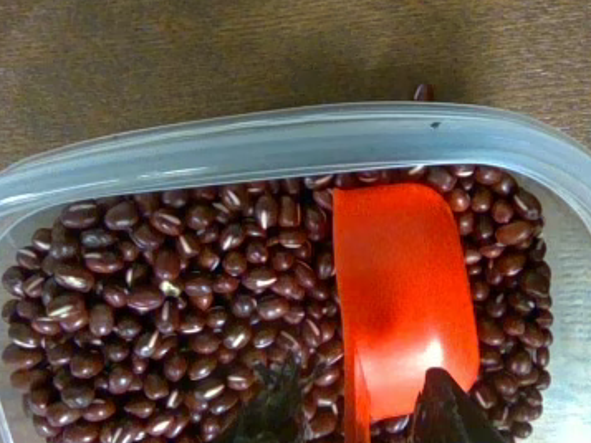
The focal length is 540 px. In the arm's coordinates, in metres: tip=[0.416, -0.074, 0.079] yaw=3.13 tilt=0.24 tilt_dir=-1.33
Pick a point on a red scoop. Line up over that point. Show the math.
Red scoop: pixel (401, 288)
Where the gripper would land: (370, 348)
Offset right in the image ≈ 0.007 m
Offset up in the image ≈ 0.011 m
Image right, in the arm's axes = (cos(yaw), sin(yaw)) = (cos(3.13), sin(3.13)) = (-1.000, 0.012)
Image up, in the arm's axes = (-sin(yaw), cos(yaw)) = (-0.012, -1.000)
Move = offset right × image right + offset up × image up = 0.007 × (-1.000, 0.012) + 0.011 × (-0.012, -1.000) = (-0.007, -0.011) m
New position = tip + move = (0.416, -0.074) + (-0.007, -0.011) = (0.409, -0.085) m
Length of the move = √((-0.007)² + (-0.011)²) = 0.013 m
Already lined up (within 0.02 m)? 0.013 < 0.02, so yes
